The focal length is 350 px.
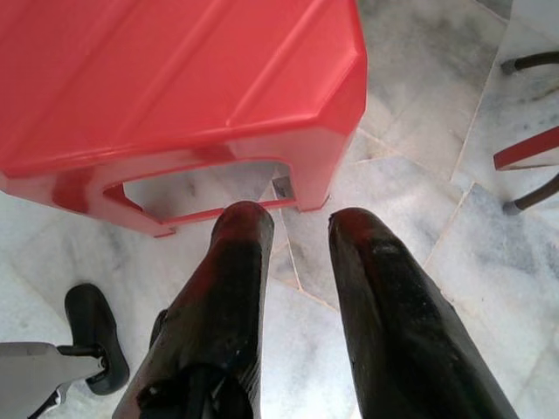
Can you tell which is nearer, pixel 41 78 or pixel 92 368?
pixel 41 78

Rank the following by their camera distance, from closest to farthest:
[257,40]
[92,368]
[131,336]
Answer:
[257,40] → [92,368] → [131,336]

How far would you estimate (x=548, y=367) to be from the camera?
0.634m

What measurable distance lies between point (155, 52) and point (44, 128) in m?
0.080

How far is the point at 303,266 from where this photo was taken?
63.2 cm

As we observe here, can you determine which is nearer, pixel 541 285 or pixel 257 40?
pixel 257 40

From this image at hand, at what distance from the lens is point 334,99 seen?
0.208 metres

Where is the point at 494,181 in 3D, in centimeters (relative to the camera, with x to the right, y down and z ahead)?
(40.8, -4.8, 64.8)

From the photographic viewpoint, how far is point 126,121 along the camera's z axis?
20.8 centimetres

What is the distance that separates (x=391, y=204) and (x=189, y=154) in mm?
504

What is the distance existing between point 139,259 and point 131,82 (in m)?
0.478

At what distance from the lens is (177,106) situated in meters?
0.207

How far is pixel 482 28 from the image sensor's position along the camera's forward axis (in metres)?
0.666

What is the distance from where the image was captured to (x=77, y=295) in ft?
1.988

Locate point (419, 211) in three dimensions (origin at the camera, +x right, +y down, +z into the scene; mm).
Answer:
(265, 9, 643)

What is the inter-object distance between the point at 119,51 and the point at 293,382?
1.931 ft

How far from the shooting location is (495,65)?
66.2 centimetres

